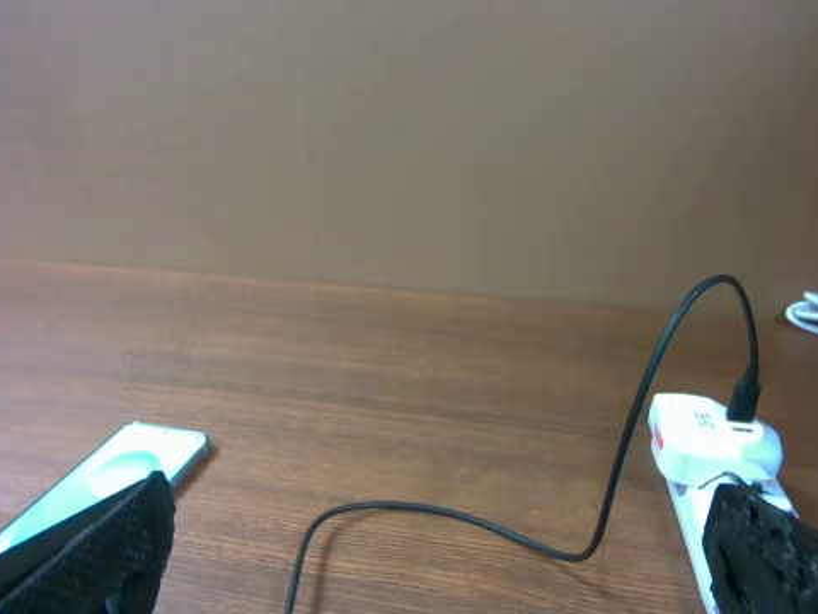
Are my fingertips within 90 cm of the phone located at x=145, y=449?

yep

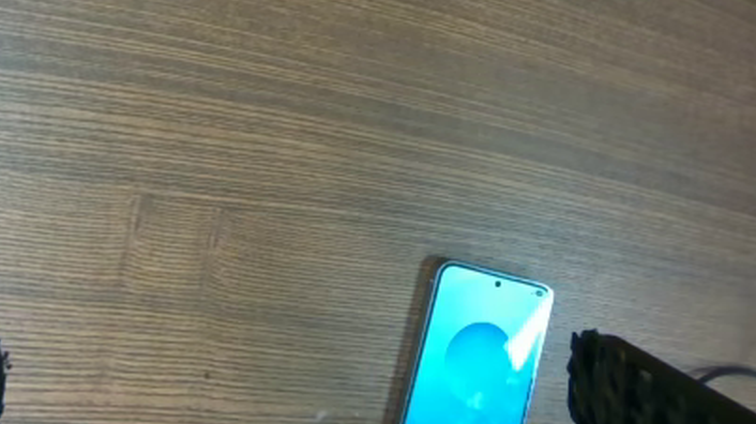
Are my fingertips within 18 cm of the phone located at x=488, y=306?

nope

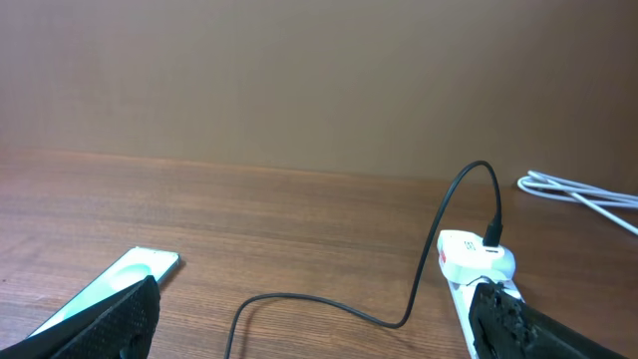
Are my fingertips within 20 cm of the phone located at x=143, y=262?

nope

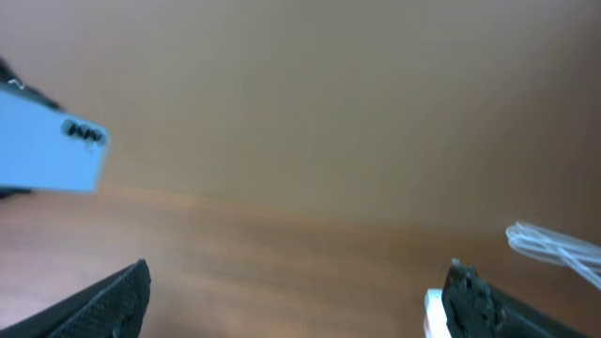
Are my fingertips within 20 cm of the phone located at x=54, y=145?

nope

